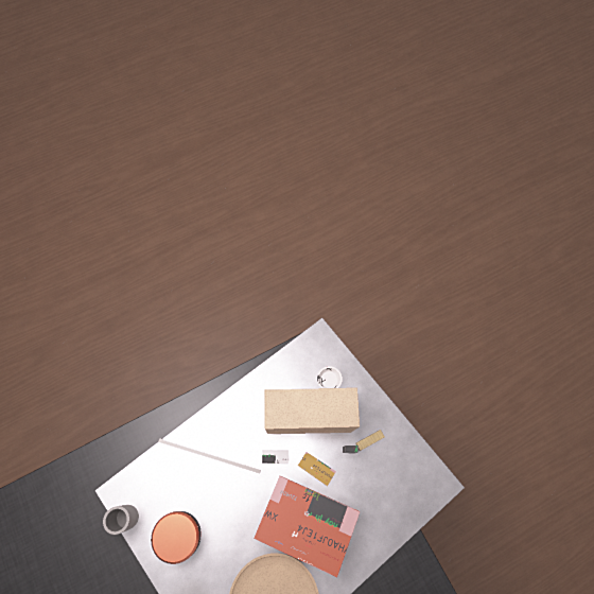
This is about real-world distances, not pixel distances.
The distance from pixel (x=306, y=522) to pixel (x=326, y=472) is 109 mm.
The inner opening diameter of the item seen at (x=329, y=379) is 44 mm.
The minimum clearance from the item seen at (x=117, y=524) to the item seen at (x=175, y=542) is 38 mm.
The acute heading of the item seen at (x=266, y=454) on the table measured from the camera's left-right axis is 1 deg.
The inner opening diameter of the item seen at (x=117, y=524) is 37 mm.
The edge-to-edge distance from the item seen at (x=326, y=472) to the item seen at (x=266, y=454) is 16 mm.
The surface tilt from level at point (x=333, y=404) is 0 deg.
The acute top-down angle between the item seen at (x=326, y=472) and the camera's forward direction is 60 deg.
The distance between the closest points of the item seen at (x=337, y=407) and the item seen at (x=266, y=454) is 28 mm.
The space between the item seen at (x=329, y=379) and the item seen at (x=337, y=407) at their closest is 12 mm.
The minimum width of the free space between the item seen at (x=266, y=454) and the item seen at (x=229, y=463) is 10 mm.
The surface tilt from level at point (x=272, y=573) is 0 deg.
